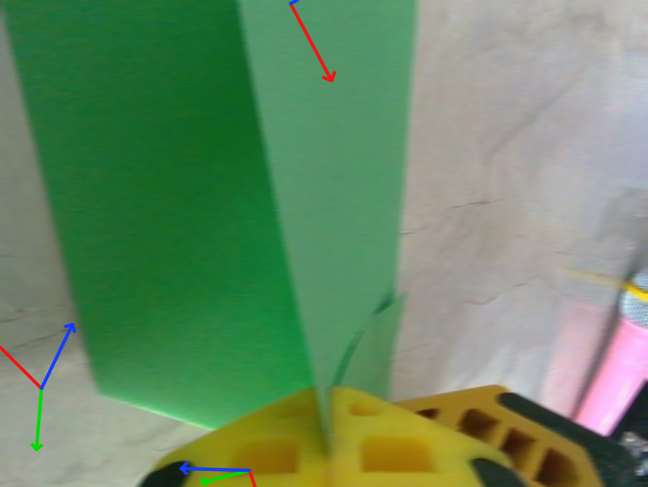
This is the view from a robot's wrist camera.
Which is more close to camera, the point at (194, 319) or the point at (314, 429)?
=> The point at (314, 429)
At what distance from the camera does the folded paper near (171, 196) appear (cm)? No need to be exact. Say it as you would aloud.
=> Eight centimetres
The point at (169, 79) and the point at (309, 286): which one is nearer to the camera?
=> The point at (169, 79)
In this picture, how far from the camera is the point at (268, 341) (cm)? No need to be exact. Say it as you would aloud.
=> Ten centimetres
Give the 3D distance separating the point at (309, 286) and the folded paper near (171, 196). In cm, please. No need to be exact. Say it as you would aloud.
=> Four centimetres
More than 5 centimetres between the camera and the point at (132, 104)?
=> Yes
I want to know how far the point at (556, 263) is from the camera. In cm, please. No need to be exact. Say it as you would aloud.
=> Twenty-five centimetres
